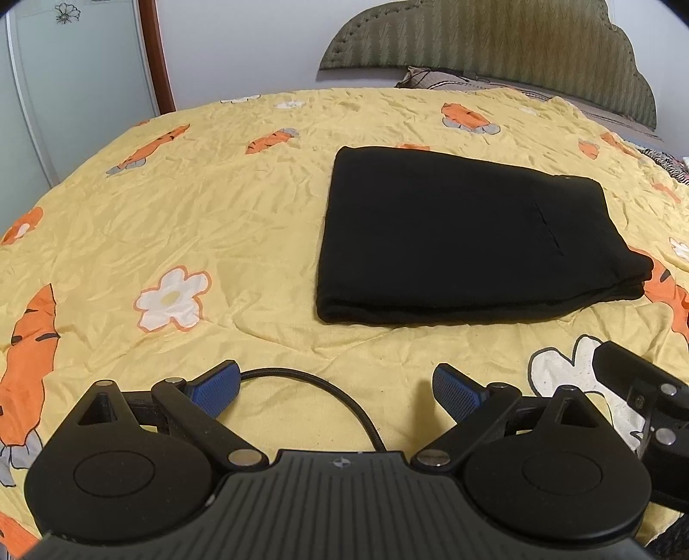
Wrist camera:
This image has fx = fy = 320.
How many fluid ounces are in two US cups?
Two US cups hold 16 US fluid ounces.

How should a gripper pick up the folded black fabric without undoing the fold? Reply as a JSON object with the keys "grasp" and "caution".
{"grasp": "Pinch all the layers together along the folded edge and lift slowly", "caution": "Avoid catching only the top layer or pinching the bedspread underneath"}

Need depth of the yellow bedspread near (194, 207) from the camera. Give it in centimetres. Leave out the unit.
29.5

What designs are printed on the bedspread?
It is printed with white flowers and orange carrot-like shapes with grey ends.

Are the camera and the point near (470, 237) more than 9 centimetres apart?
Yes.

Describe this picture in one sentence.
A folded black piece of fabric lies on a yellow patterned bedspread in front of a padded headboard, with a dark gripper in the foreground.

